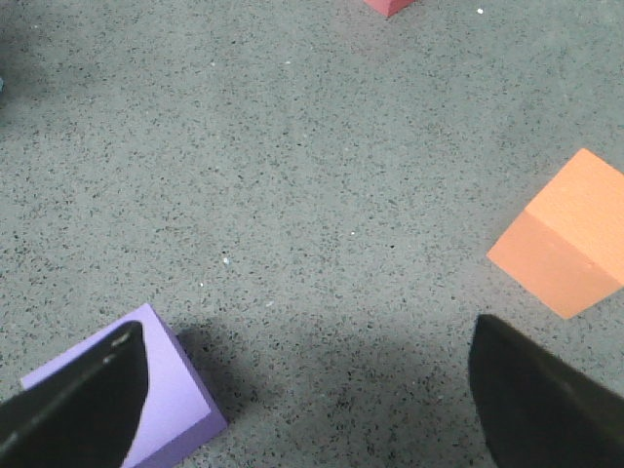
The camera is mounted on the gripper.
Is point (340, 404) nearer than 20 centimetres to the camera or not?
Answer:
no
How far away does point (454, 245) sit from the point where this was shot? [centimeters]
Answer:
~31.4 centimetres
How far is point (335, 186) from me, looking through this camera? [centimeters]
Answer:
~33.2 centimetres
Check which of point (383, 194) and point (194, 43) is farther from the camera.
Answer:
point (194, 43)
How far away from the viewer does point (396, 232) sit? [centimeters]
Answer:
~31.7 centimetres
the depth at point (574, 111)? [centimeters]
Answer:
~37.1 centimetres
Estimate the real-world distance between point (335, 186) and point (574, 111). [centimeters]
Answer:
~19.8 centimetres
